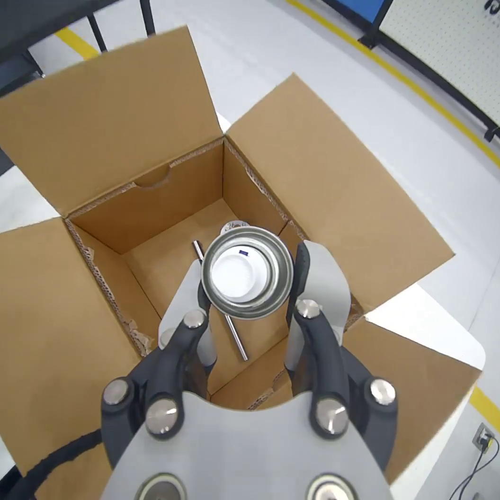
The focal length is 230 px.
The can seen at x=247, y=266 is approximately 1.5 inches in width.
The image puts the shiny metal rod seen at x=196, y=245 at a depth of 16.1 inches.
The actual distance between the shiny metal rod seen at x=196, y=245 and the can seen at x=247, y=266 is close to 13.2 inches.
